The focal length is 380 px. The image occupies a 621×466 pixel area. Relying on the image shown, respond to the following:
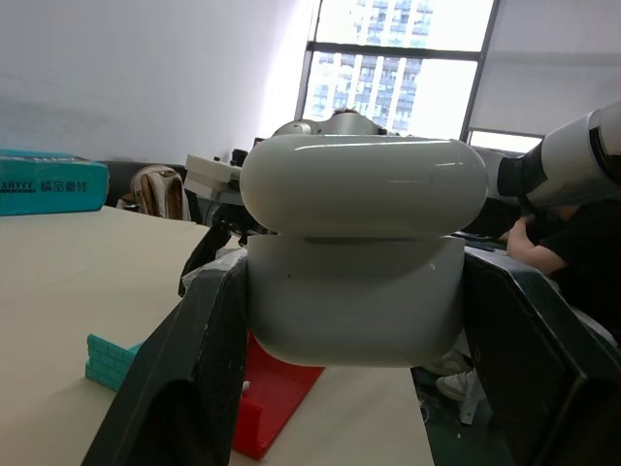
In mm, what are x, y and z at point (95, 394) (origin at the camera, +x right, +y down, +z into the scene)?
(-150, 110, 265)

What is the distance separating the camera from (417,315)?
84mm

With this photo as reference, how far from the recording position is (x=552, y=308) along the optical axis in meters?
0.06

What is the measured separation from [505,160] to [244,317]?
1.171 ft

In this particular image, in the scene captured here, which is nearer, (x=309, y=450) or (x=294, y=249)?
(x=294, y=249)

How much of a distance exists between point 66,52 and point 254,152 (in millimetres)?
1018

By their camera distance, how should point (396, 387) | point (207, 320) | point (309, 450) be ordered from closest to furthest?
point (207, 320), point (309, 450), point (396, 387)

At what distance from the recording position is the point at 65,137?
885 millimetres

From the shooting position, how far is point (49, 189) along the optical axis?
0.71 m

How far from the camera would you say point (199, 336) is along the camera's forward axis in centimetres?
6.2

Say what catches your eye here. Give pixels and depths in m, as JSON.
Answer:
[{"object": "case", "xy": [359, 252], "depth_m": 0.084}]

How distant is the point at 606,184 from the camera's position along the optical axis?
1.008ft

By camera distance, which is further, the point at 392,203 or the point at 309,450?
the point at 309,450

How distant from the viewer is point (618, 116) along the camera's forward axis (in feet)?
0.95

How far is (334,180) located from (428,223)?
21mm

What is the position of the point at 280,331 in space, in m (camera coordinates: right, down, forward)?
(-0.007, 0.021, 0.086)

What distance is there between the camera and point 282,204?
7.8 cm

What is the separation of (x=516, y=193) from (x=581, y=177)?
5.5 cm
